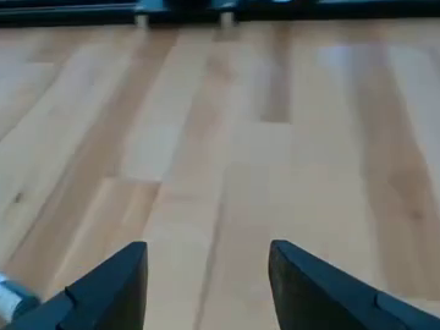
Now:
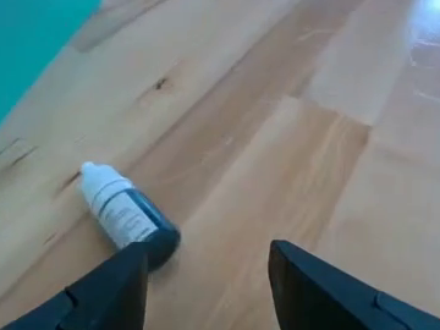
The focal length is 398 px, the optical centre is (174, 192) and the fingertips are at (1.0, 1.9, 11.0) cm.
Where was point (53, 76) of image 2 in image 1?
out of view
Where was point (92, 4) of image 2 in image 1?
out of view
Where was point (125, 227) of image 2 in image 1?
[3, 305]
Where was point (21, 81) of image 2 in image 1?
out of view
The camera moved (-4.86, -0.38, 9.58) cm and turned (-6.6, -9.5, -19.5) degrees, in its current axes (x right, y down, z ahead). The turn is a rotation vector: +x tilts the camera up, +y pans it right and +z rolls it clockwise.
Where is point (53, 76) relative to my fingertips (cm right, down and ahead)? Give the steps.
Match in image 1: out of view, so can't triangulate
Depth by eye ≈ 20.9 cm
Right of the camera = (x - centre x) * depth / focal length = (53 - 174) * 20.9 / 398 = -6.4 cm
Down from the camera = (y - centre y) * depth / focal length = (76 - 192) * 20.9 / 398 = -6.1 cm
Offset = (right, down, depth) - fingertips = (-6.4, -6.1, 20.9) - (1.0, 1.9, 11.0) = (-7.4, -8.0, 9.9) cm
Would the fingertips close on that exact spot? no
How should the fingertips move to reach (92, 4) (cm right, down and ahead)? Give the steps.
Match in image 1: out of view, so can't triangulate
Depth by eye ≈ 25.3 cm
Right of the camera ≈ -5.3 cm
Down from the camera ≈ -12.1 cm
Offset = (right, down, depth) - fingertips = (-5.3, -12.1, 25.3) - (1.0, 1.9, 11.0) = (-6.3, -14.0, 14.3) cm
Would the fingertips close on that exact spot? no
